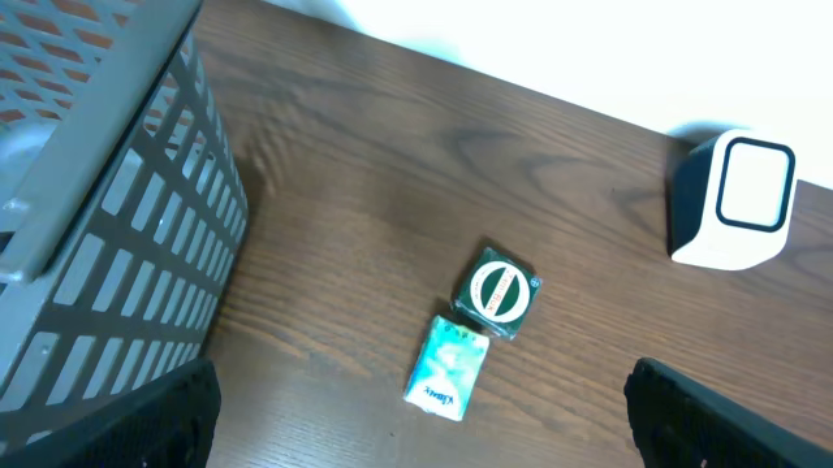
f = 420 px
Q1. For a viewer looking at a mirror reflection of this photo, which item sits on the right-hand side, the white barcode scanner located at (733, 183) or the teal pack located at (444, 377)?
A1. The teal pack

Q2. A robot computes the horizontal offset from the white barcode scanner located at (733, 183) to the teal pack located at (444, 377) in image pixels, with x increasing rightward. Is that offset positive or negative?
A2. Negative

